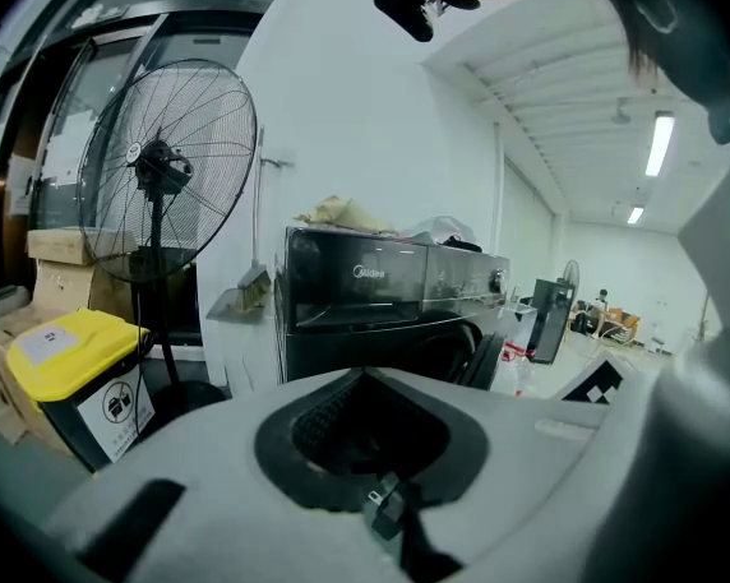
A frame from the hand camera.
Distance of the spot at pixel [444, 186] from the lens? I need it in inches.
50.3 inches

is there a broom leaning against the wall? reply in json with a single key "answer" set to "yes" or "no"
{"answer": "yes"}

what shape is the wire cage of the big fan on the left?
it's round.

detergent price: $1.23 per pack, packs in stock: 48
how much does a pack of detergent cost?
a pack of detergent costs $1.23.

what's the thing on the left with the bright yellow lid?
it's a trash bin.

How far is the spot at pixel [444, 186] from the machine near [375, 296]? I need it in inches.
55.4 inches

